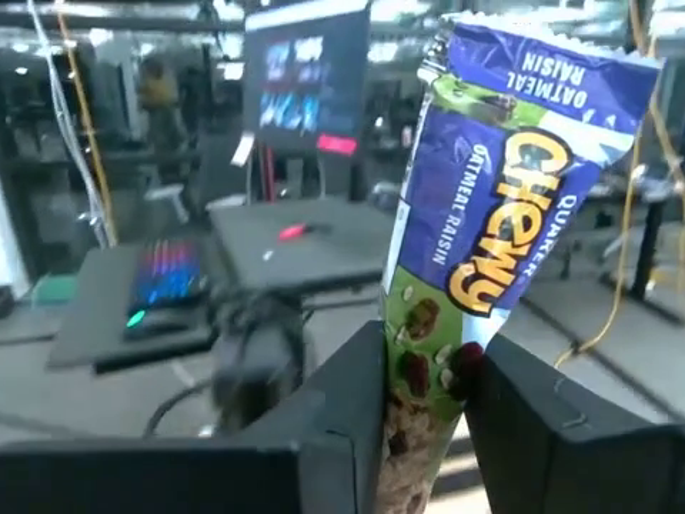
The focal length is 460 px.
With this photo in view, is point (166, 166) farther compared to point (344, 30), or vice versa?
point (166, 166)

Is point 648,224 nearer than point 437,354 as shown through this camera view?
No

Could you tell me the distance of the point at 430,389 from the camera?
87 millimetres

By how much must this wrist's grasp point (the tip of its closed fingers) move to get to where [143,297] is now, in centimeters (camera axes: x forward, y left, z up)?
(86.8, 42.3, -6.4)

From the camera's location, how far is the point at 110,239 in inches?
135.28

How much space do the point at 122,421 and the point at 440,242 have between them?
2.344 m

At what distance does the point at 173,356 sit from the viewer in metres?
0.879

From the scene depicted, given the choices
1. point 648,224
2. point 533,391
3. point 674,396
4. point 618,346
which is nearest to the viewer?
point 533,391

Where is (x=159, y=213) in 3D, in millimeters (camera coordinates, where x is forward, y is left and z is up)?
(3467, 1325, 316)

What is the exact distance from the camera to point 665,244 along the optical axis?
404.5 centimetres

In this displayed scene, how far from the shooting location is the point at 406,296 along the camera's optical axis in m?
0.085

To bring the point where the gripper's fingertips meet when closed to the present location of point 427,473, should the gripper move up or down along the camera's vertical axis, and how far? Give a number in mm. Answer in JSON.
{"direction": "down", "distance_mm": 27}

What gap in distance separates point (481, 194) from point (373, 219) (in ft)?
4.061

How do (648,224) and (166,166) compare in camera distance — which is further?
(166,166)

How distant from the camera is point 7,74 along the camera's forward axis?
3009mm

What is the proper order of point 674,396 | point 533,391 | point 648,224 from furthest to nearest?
point 648,224 → point 674,396 → point 533,391

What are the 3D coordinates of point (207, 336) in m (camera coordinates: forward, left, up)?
(0.878, 0.248, -0.147)

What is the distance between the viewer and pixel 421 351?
8.5 centimetres

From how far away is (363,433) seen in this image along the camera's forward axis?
0.065m

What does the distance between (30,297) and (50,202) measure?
0.693 metres

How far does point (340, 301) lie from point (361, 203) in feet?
5.119

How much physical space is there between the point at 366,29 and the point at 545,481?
920 mm

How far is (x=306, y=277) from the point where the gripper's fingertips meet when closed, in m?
0.822

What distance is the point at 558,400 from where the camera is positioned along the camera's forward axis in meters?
0.063

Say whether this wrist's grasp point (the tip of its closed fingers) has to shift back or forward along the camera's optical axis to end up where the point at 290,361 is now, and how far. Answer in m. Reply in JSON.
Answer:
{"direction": "forward", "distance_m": 0.293}

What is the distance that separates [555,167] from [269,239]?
3.616 feet

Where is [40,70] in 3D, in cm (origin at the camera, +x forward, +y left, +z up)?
(305.3, 189.8, 117.6)
